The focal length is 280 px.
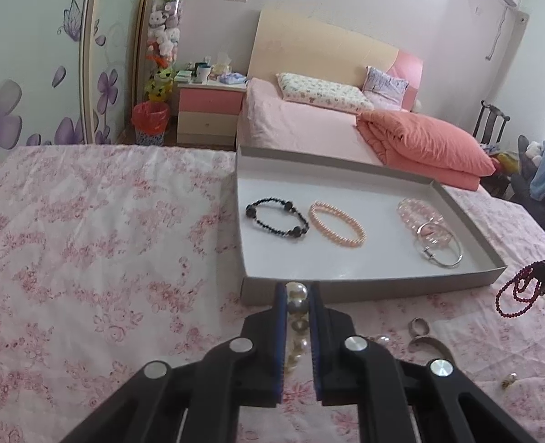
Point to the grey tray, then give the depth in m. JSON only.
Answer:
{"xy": [372, 285], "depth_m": 0.214}

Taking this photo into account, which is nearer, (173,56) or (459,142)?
(459,142)

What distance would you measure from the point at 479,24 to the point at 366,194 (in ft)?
9.985

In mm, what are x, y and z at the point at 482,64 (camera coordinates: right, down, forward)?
(2205, -1714, 1991)

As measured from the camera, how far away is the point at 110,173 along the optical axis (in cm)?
30.7

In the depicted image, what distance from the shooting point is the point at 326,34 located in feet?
5.787

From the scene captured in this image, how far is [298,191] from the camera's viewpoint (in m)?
0.347

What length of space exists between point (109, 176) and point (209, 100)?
5.364ft

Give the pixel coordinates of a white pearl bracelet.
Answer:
(297, 304)

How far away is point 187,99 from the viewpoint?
170.5 centimetres

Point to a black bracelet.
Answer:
(277, 219)

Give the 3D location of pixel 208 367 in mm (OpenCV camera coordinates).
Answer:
(-18, 39, 67)

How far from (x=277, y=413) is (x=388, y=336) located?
11.4cm

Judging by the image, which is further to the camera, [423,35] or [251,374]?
[423,35]

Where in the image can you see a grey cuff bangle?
(433, 342)

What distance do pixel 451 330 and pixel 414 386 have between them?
21.6 centimetres

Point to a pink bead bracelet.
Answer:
[419,213]

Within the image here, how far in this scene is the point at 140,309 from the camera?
7.38 inches

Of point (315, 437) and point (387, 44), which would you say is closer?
point (315, 437)

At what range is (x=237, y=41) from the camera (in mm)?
1784

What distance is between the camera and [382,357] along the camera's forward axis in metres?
0.067

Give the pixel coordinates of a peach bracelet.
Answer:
(337,225)

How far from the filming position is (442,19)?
66.87 inches
